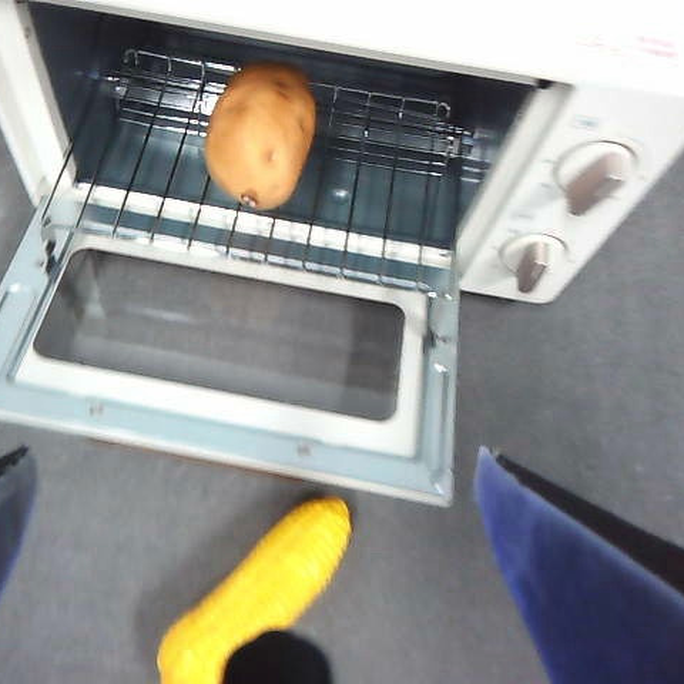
Along the line the hand is pointing, how far ahead of the fingertips does the yellow fruit lie? Tell me briefly.
Around 145 mm forward.
What planar nudge makes the fingers point straight at the yellow fruit? Tell me briefly.
Correction is 2 mm to the left and 166 mm down.
